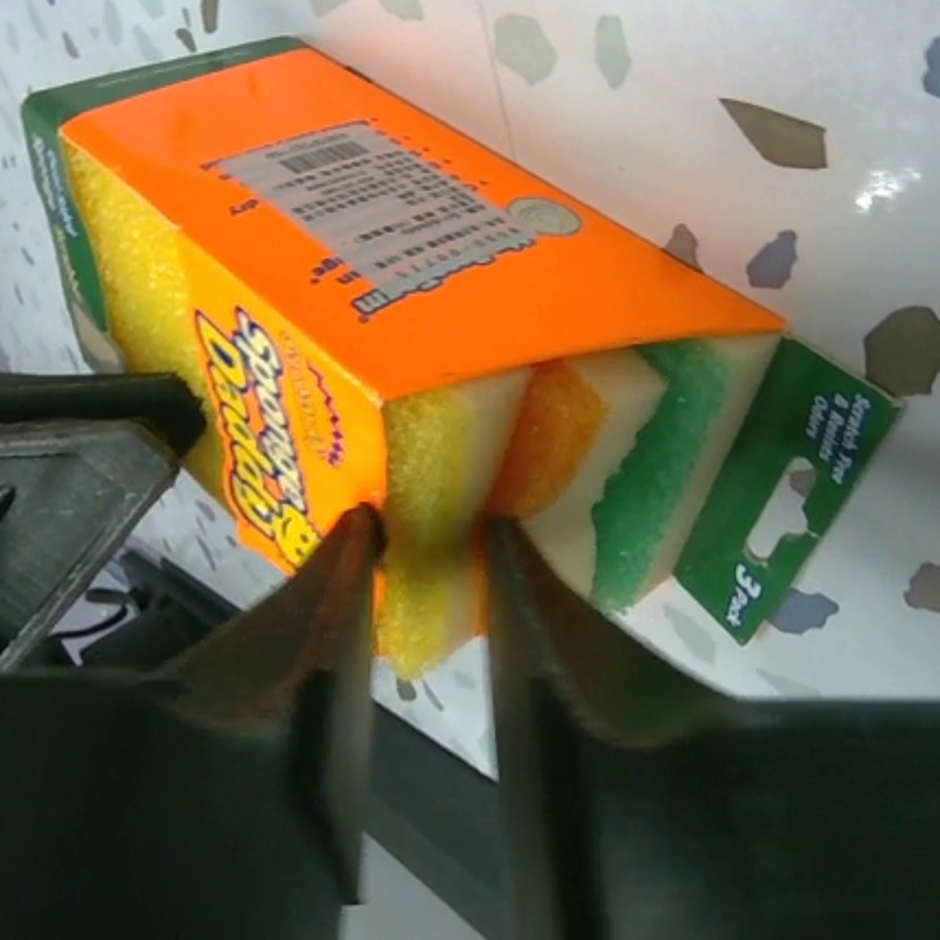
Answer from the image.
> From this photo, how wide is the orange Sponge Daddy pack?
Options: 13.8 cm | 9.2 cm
9.2 cm
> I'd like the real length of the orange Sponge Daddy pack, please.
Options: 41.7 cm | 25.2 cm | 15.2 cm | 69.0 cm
15.2 cm
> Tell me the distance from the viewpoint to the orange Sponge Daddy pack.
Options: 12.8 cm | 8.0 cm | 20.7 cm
12.8 cm
